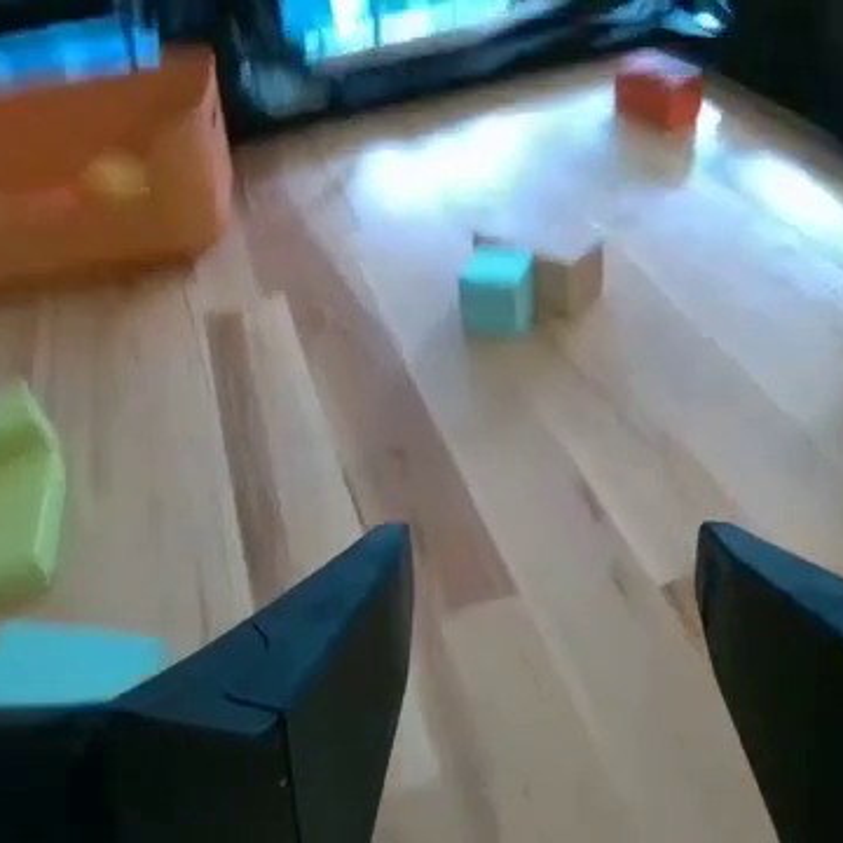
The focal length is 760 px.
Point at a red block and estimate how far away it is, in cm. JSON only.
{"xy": [656, 83], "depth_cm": 51.2}
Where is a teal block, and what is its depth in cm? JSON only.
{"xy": [495, 284], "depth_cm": 35.0}
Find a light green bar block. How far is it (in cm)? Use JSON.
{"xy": [12, 539], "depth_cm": 27.9}
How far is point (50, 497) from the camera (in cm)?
30.0
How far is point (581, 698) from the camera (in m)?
0.232
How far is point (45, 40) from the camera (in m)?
0.796
